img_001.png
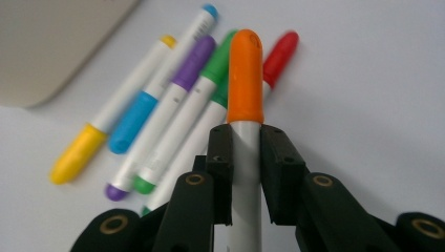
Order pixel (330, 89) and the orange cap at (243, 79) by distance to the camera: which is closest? the orange cap at (243, 79)
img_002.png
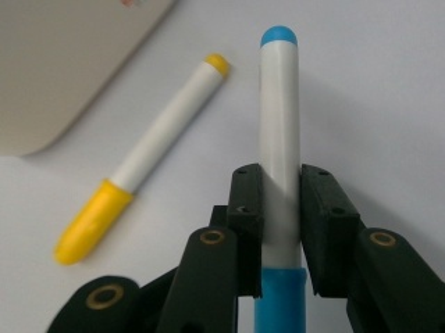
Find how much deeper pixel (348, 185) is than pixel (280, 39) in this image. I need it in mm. 28 millimeters
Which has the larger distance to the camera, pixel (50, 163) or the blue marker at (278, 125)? pixel (50, 163)
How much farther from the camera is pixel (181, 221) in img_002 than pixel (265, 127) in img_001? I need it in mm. 60 millimeters
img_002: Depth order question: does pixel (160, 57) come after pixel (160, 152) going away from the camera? yes
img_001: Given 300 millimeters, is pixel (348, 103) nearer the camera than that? yes
